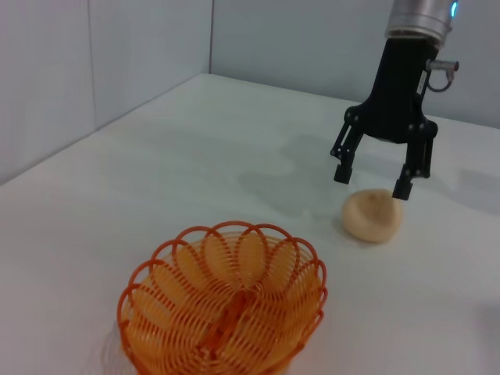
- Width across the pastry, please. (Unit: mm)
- 59 mm
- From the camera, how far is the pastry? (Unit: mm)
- 479 mm
